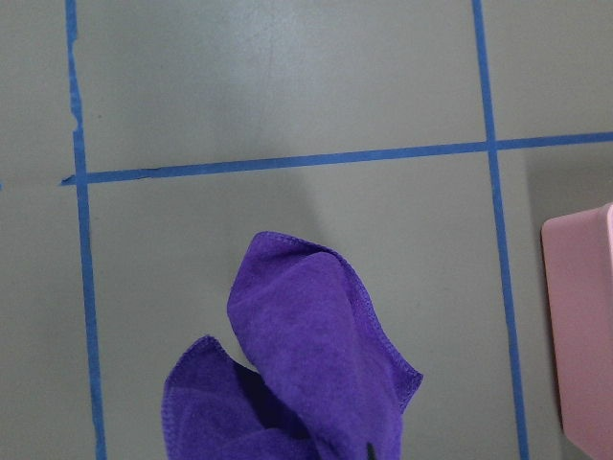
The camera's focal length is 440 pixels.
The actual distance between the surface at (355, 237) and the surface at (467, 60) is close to 214 mm.
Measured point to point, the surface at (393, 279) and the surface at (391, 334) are 53 mm apart.
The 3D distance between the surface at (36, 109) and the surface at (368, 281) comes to 349 mm.
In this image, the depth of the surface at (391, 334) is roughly 428 mm.
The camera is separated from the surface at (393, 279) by 431 mm.
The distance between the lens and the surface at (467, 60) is 450 mm.
